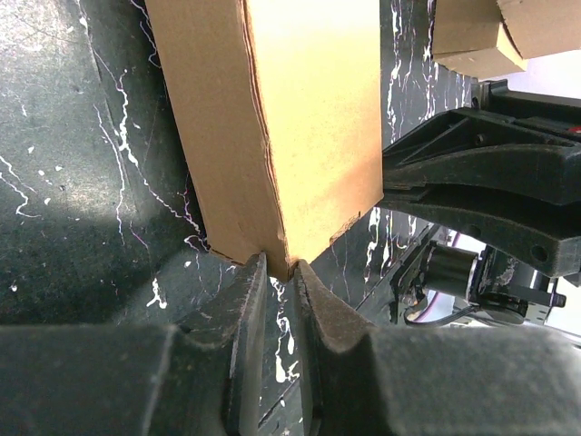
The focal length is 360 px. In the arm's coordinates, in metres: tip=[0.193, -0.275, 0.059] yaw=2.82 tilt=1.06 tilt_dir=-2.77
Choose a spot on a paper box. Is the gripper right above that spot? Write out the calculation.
Paper box: at (543, 26)
Where the gripper would land: (226, 250)
Gap right in the image ≈ 0.345 m
Gap up in the image ≈ 0.147 m
Image right, in the arm's axes = (cos(yaw), sin(yaw)) = (cos(2.82), sin(2.82)) = (-0.949, 0.316)
Image up, in the arm's axes = (-sin(yaw), cos(yaw)) = (-0.316, -0.949)
Move = gap right × image right + gap up × image up = 0.345 × (-0.949, 0.316) + 0.147 × (-0.316, -0.949) = (-0.374, -0.030) m
Target = tip + move = (0.193, -0.275) + (-0.374, -0.030) = (-0.181, -0.305) m
Distance to move = √((-0.374)² + (-0.030)²) = 0.375 m
Lined up (within 0.02 m)? 0.375 ≥ 0.02, so no
